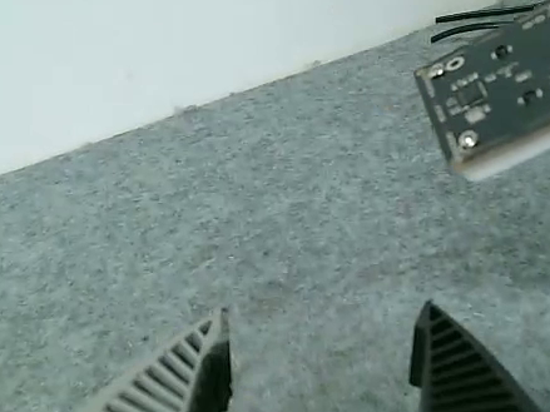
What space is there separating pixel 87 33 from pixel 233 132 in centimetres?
12.1

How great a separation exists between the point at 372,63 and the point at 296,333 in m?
0.273

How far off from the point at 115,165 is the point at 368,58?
22.1 cm

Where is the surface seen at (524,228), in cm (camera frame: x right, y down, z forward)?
(12.8, 1.2, 28.7)

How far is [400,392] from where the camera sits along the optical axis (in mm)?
228

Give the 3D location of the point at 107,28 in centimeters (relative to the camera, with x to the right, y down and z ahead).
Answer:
(-11.8, -12.5, 40.7)

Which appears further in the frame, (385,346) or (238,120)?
(238,120)

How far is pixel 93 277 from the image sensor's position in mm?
320

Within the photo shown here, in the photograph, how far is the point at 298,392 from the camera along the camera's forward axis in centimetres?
23.7

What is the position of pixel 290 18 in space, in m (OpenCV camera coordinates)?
(0.012, -0.148, 0.451)

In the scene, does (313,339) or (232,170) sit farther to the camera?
(232,170)

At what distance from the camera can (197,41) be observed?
17.10 inches

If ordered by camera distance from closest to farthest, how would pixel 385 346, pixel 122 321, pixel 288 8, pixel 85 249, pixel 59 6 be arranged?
pixel 385 346, pixel 122 321, pixel 85 249, pixel 59 6, pixel 288 8

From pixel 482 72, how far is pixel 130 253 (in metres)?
0.247

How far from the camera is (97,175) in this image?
40.4 centimetres

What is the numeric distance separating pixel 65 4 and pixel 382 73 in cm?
23.3

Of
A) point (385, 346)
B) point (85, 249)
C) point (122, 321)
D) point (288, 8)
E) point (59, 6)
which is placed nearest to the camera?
point (385, 346)

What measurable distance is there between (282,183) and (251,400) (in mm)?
153

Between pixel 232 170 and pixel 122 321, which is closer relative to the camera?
pixel 122 321

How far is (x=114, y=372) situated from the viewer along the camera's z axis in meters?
0.264

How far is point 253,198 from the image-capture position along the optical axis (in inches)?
13.72

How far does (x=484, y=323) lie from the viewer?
247mm

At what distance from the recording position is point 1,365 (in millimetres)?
282
